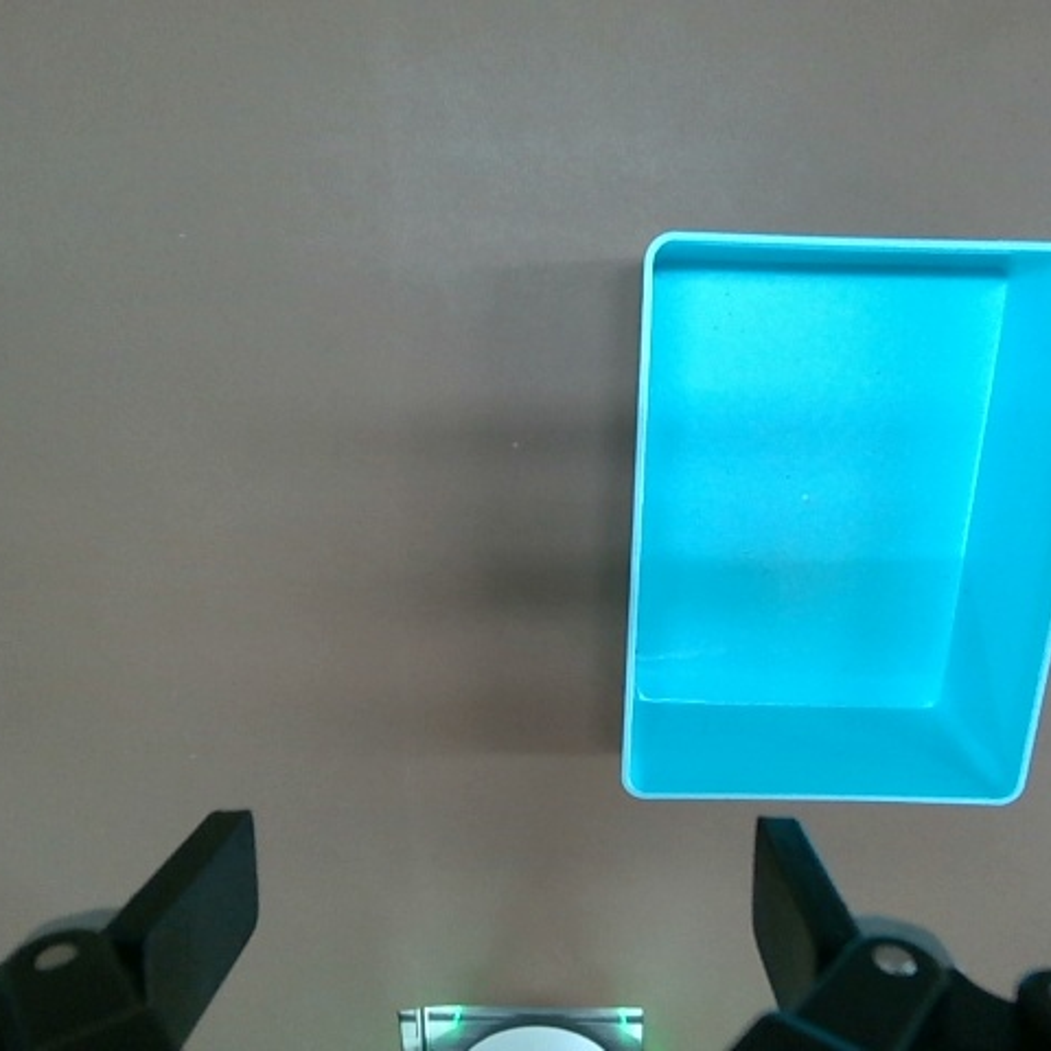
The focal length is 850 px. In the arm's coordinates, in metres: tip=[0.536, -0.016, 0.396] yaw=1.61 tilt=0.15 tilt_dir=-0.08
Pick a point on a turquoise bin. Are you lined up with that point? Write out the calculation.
Turquoise bin: at (868, 414)
Going straight down, the gripper lands at: (557, 462)
Offset right in the image ≈ 0.198 m
Offset up in the image ≈ 0.029 m
Image right, in the arm's axes = (cos(yaw), sin(yaw)) = (cos(1.61), sin(1.61)) = (-0.039, 0.999)
Image up, in the arm's axes = (-sin(yaw), cos(yaw)) = (-0.999, -0.039)
Move = offset right × image right + offset up × image up = 0.198 × (-0.039, 0.999) + 0.029 × (-0.999, -0.039) = (-0.037, 0.197) m
Goal = tip + move = (0.536, -0.016) + (-0.037, 0.197) = (0.499, 0.181) m
Length of the move = √((-0.037)² + 0.197²) = 0.200 m
Lined up (within 0.02 m)? 0.200 ≥ 0.02, so no
